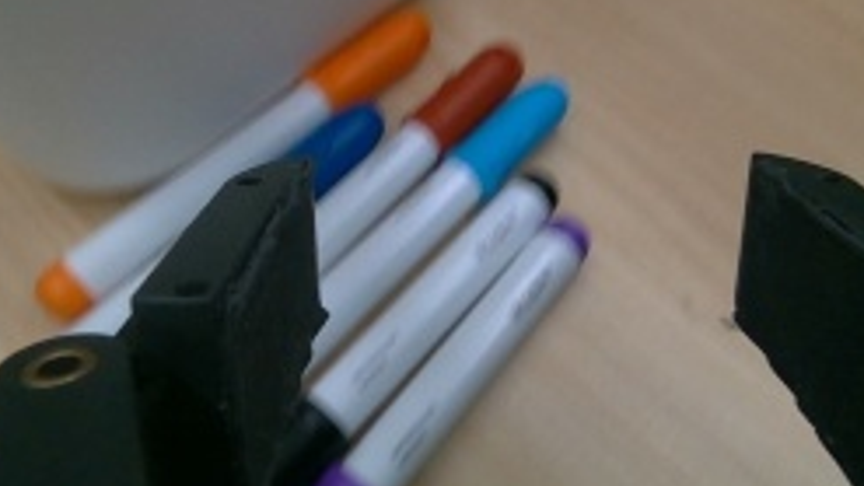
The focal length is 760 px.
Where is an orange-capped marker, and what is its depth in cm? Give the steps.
Location: (358, 71)
Endpoints: (46, 302), (425, 21)
Apparent size = √((425 - 46)² + (302 - 21)²) = 472 px
Actual size ≈ 13.1 cm
Depth = focal length × actual size / apparent size = 760 × 13.1 / 472 = 21.1 cm
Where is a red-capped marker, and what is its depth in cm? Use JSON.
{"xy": [477, 89], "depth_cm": 22.9}
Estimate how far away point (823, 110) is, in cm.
26.4
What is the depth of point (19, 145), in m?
0.18
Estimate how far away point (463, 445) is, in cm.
18.9
